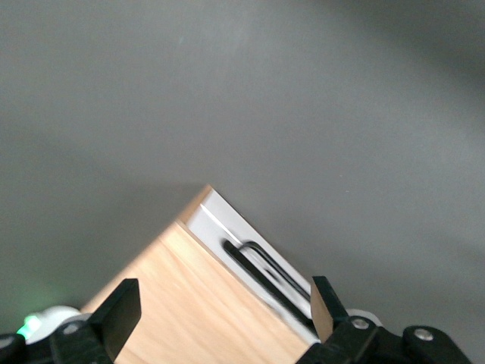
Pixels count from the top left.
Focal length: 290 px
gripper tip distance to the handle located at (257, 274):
0.253 meters
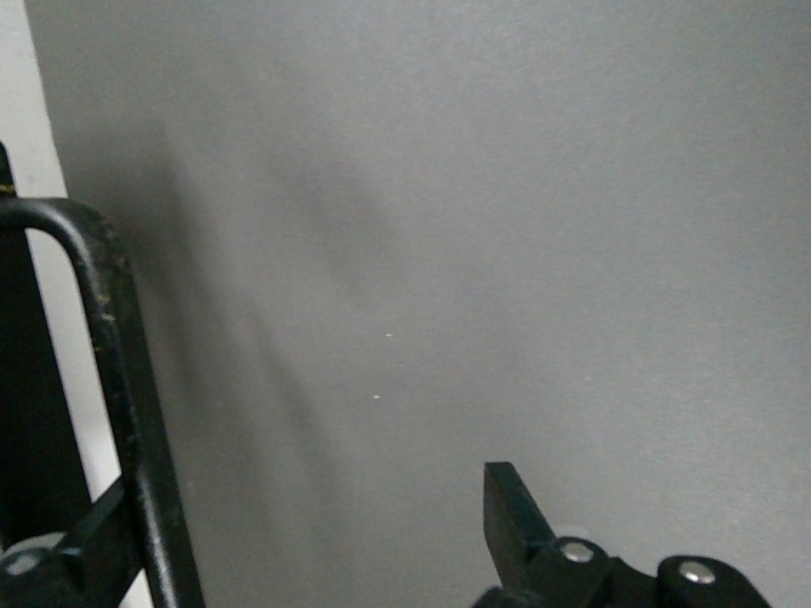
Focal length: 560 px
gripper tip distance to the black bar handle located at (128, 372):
0.071 meters
